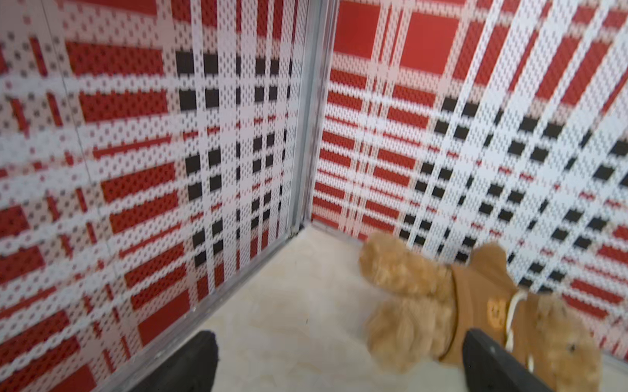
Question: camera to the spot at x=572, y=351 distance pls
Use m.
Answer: 0.269 m.

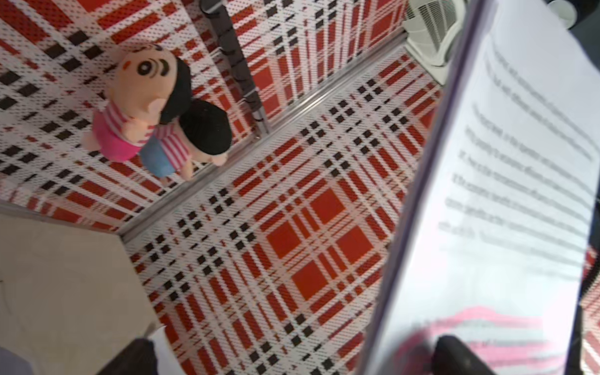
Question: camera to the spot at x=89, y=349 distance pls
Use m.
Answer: 0.545 m.

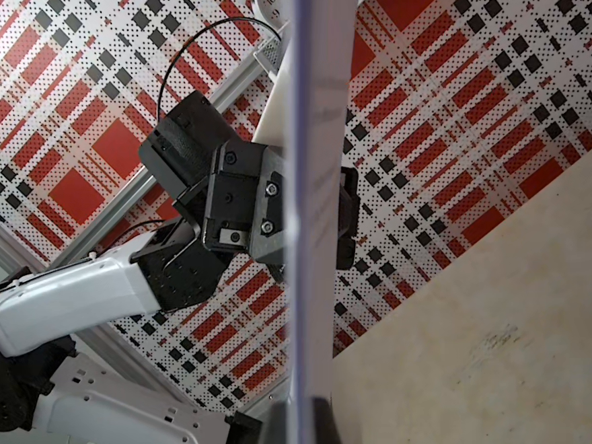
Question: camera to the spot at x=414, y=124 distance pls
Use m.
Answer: 0.712 m.

